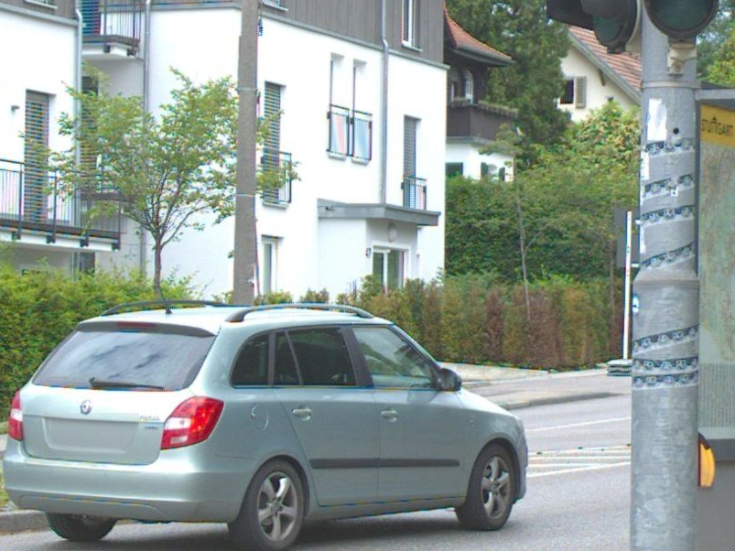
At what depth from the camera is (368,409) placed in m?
19.3

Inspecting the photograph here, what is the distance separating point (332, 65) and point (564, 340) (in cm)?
880

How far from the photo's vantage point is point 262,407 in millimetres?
18483

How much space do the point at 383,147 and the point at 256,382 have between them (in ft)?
158

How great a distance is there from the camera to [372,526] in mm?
21028

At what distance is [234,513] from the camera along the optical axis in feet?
59.7

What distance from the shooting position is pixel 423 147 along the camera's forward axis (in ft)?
224

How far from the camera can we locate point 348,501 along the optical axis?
62.7 feet

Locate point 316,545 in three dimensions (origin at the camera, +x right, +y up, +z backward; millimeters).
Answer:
(-320, -1668, -19422)

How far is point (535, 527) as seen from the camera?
21.2 meters

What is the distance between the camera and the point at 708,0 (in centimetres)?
1005

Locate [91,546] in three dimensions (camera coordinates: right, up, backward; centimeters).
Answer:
(-169, -165, -1915)

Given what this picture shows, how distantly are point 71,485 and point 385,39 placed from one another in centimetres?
4873

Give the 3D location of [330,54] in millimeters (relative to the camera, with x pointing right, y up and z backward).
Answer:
(-733, 4432, -63531)

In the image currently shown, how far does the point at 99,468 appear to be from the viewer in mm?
18090
